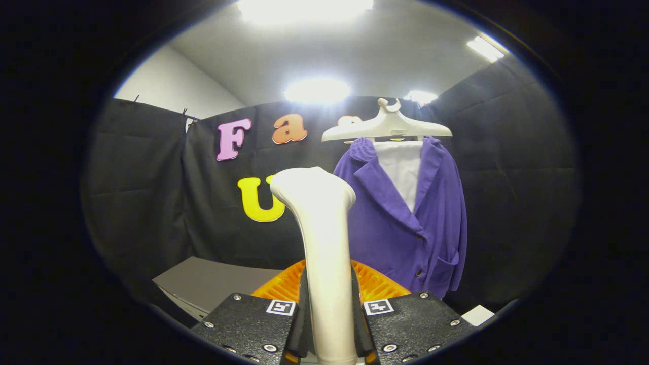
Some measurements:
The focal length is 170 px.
Compared with the spot at (455, 140), is the spot at (447, 217) farther from the camera? -> no
depth check: the spot at (265, 147) vs the spot at (439, 145), which is farther -> the spot at (265, 147)
Between the spot at (296, 236) and the spot at (366, 208), which is nearer the lens? -> the spot at (366, 208)
In the actual world, the spot at (265, 147) is how far from the spot at (455, 140)? No need to be exact. Write numbers in words. -> one hundred sixteen centimetres
The spot at (259, 191) is how far from the camera? No need to be exact. Write numbers in words. -> ninety-two centimetres
